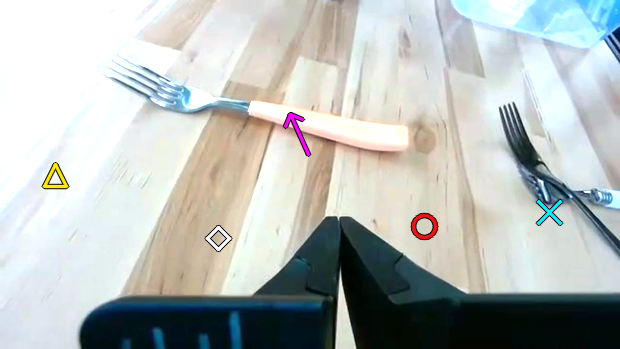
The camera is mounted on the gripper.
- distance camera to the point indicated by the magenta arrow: 215 millimetres.
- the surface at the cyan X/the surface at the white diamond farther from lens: The surface at the cyan X.
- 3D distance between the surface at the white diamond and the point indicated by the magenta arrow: 96 millimetres.
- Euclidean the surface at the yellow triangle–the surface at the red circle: 215 millimetres.
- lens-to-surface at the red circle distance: 195 millimetres.
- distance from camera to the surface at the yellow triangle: 172 millimetres.
